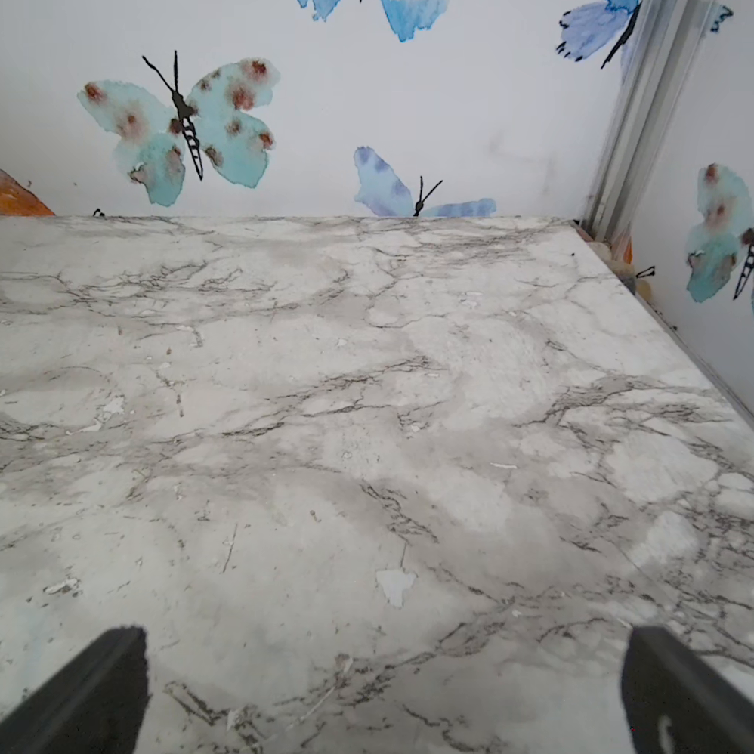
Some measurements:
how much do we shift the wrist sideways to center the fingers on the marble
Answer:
About 0.5cm left.
